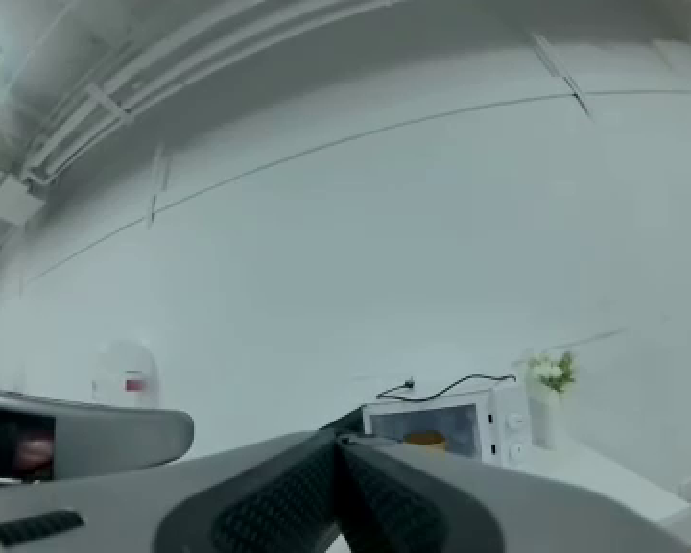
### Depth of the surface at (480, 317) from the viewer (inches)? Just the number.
41.5

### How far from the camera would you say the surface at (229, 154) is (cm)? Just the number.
178.0

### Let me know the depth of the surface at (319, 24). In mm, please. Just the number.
1395

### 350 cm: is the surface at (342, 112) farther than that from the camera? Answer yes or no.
No

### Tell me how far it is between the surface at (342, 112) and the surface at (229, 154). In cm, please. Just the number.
79.6

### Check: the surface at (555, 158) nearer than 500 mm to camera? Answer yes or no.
No

